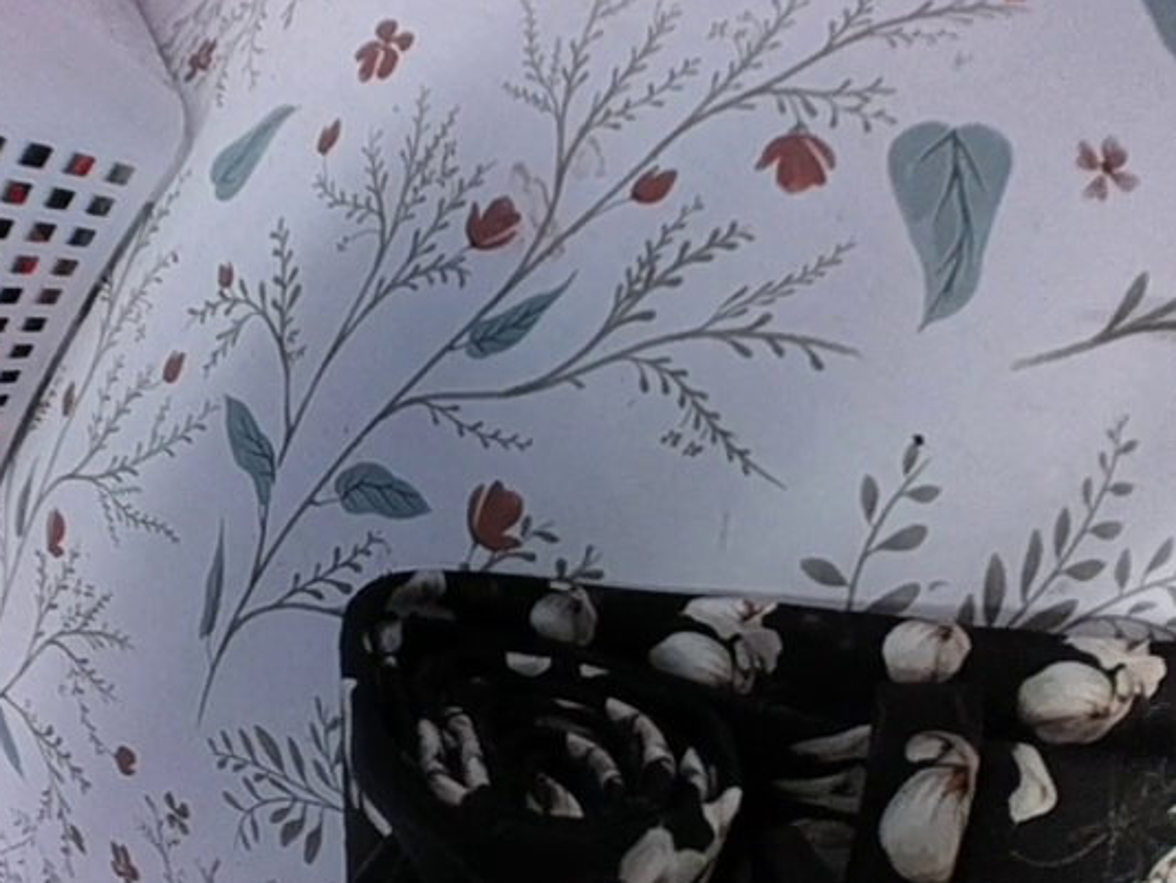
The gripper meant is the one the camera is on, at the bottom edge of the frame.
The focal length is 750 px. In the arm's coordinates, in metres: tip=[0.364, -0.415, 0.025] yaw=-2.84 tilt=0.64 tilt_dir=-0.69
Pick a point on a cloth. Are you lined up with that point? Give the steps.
Cloth: pixel (835, 811)
Where the gripper would land, going straight down: (599, 860)
Error right in the image ≈ 0.030 m
Error up in the image ≈ 0.006 m
Image right, in the arm's axes = (cos(yaw), sin(yaw)) = (cos(-2.84), sin(-2.84)) = (-0.955, -0.297)
Image up, in the arm's axes = (-sin(yaw), cos(yaw)) = (0.297, -0.955)
Move = error right · image right + error up · image up = 0.030 · (-0.955, -0.297) + 0.006 · (0.297, -0.955) = (-0.027, -0.015) m
Target = tip + move = (0.364, -0.415) + (-0.027, -0.015) = (0.337, -0.430) m
Length of the move = √((-0.027)² + (-0.015)²) = 0.031 m
Lined up (within 0.02 m)? 0.031 ≥ 0.02, so no
